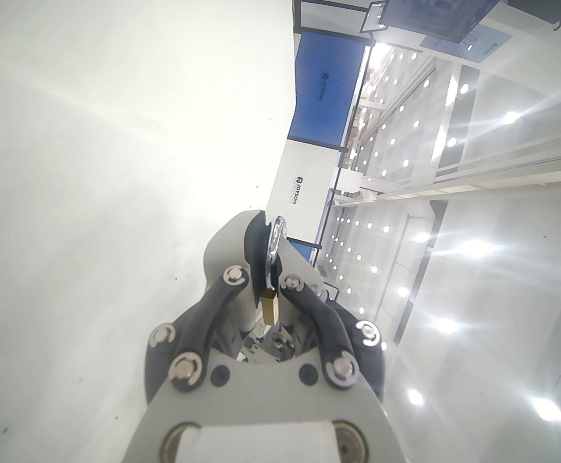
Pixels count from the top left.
<question>Which sits further from the lens, the spot at x=276, y=26 or the spot at x=318, y=241?
a. the spot at x=318, y=241 b. the spot at x=276, y=26</question>
<answer>a</answer>
<question>Which is the closer of the two, the spot at x=106, y=264 or the spot at x=374, y=22?
a. the spot at x=374, y=22 b. the spot at x=106, y=264</question>
<answer>b</answer>
<question>what's the real distance the spot at x=118, y=207 to the spot at x=403, y=189
a. 473.5 inches b. 233.5 inches c. 960.4 inches</question>
<answer>b</answer>
<question>Estimate the depth separation of the spot at x=403, y=189 relative to the spot at x=210, y=101.
a. 189.1 inches b. 761.2 inches c. 1527.3 inches d. 379.4 inches</question>
<answer>a</answer>
